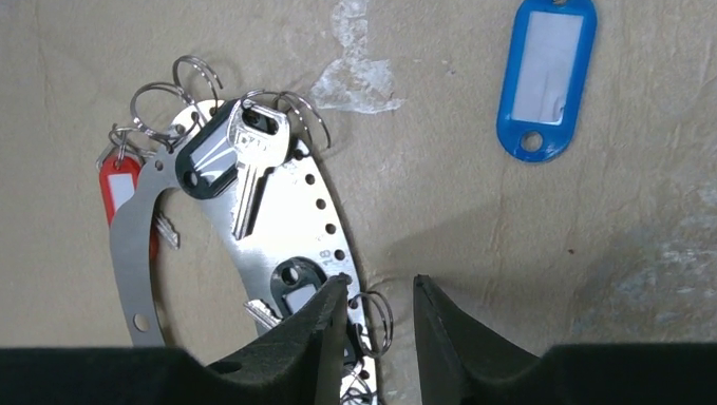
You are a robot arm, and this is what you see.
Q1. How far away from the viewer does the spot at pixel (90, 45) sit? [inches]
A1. 7.8 in.

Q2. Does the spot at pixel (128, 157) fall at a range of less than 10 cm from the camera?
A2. No.

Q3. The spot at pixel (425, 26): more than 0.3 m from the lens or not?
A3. No.

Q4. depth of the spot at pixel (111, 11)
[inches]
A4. 7.5 in.

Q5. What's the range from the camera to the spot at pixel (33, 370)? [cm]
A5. 3.5 cm.

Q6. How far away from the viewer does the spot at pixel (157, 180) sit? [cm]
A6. 19.4 cm.

